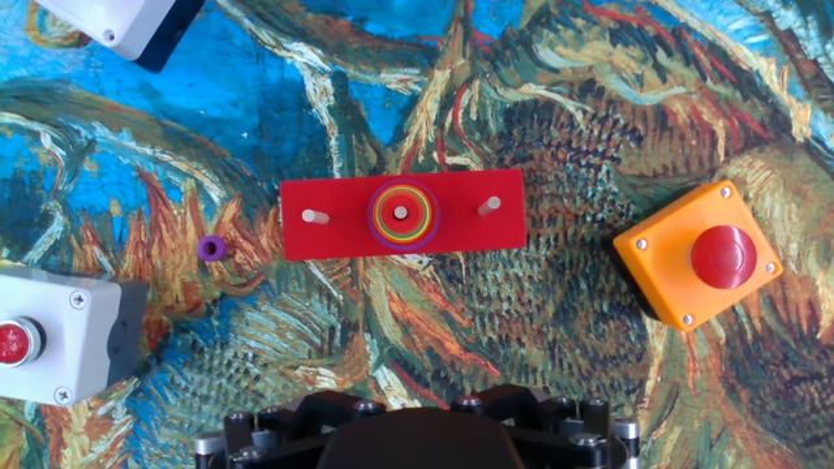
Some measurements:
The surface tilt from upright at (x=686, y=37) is 90 degrees.
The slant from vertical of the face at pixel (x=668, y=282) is 86 degrees.
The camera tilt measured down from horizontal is 90 degrees.
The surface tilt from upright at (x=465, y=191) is 89 degrees.
